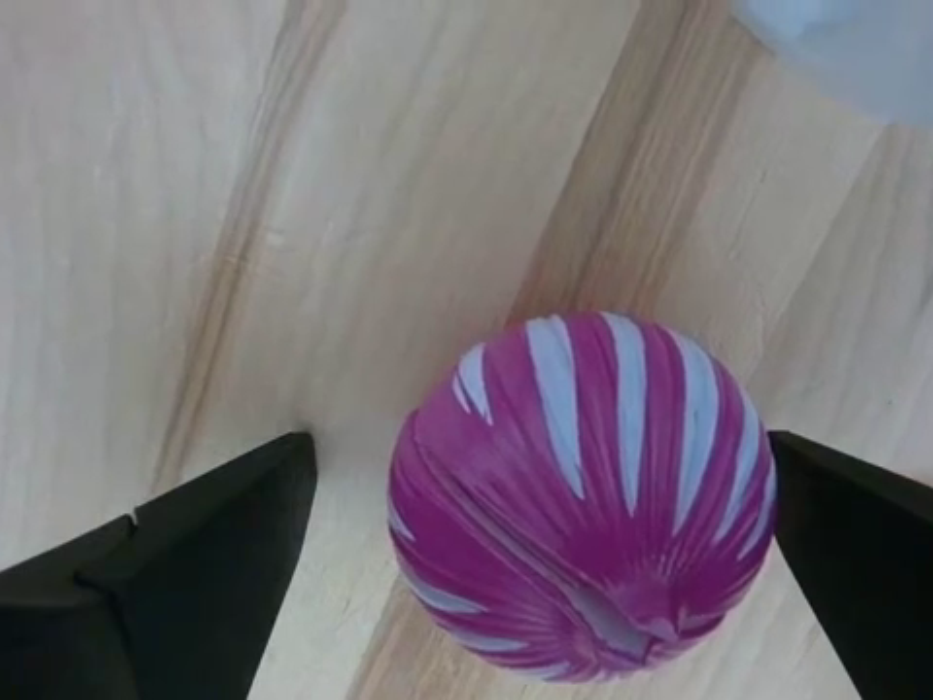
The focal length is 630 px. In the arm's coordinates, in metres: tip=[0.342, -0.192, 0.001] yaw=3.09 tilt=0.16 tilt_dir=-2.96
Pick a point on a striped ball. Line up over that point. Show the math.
Striped ball: at (580, 494)
Going straight down, the gripper lands at: (541, 465)
Error right in the image ≈ -0.004 m
Error up in the image ≈ 0.013 m, ignoring height (the point only appears below the landing spot because of the viewpoint)
Image right, in the arm's axes = (cos(yaw), sin(yaw)) = (cos(3.09), sin(3.09)) = (-0.999, 0.052)
Image up, in the arm's axes = (-sin(yaw), cos(yaw)) = (-0.052, -0.999)
Move = error right × image right + error up × image up = -0.004 × (-0.999, 0.052) + 0.013 × (-0.052, -0.999) = (0.003, -0.013) m
Target = tip + move = (0.342, -0.192) + (0.003, -0.013) = (0.345, -0.205) m
Distance to move = √(0.003² + (-0.013)²) = 0.013 m
Lined up before the move (within 0.02 m)? 0.013 < 0.02, so yes
